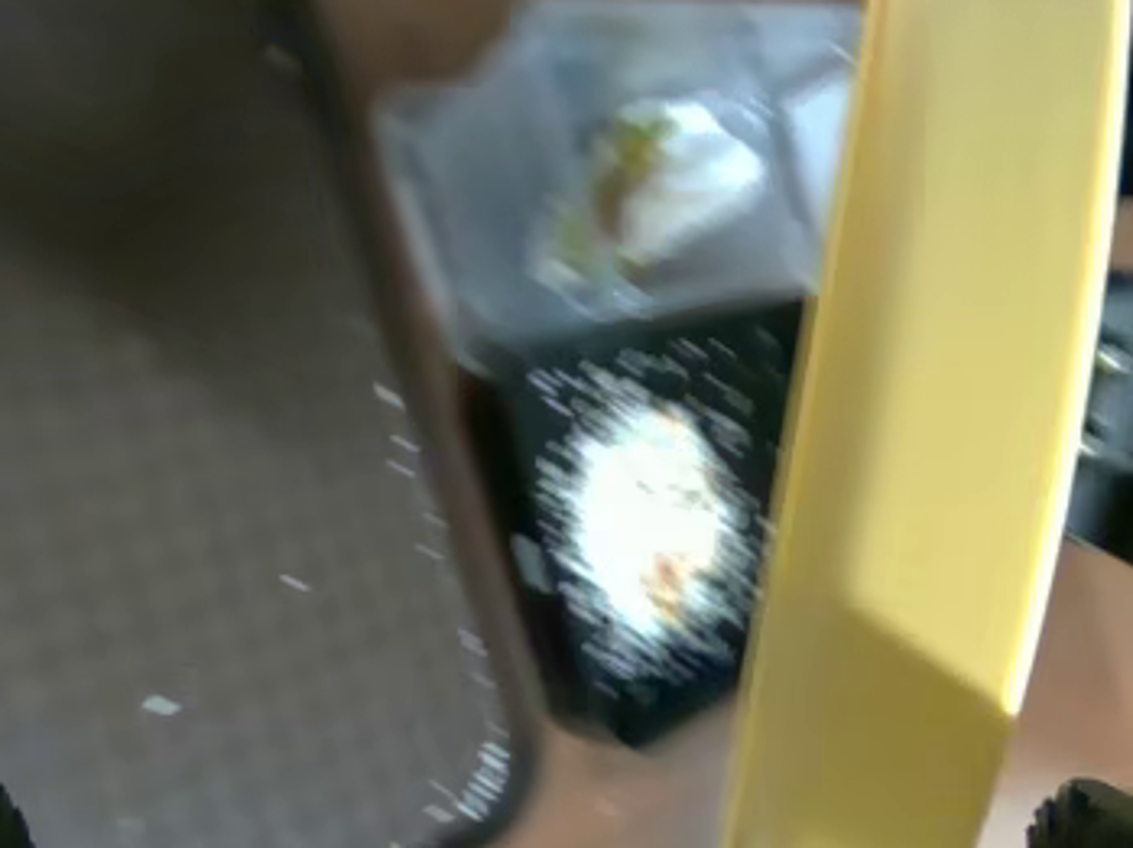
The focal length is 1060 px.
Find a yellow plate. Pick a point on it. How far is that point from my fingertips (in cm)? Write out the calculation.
Where the fingertips would meet: pixel (507, 839), depth ~ 9.5 cm
Yellow plate: pixel (933, 446), depth ~ 10.9 cm
Forward = object depth - fingertip depth = 10.9 - 9.5 = 1.4 cm
Right of the fingertips ~ 4.4 cm
Down from the fingertips ~ -3.6 cm
Distance = sqrt(forward**2 + right**2 + down**2) = sqrt(1.4**2 + 4.4**2 + (-3.6)**2) = 5.9 cm
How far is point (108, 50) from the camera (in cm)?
40.3
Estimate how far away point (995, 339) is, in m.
0.106
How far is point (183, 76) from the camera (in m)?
0.422
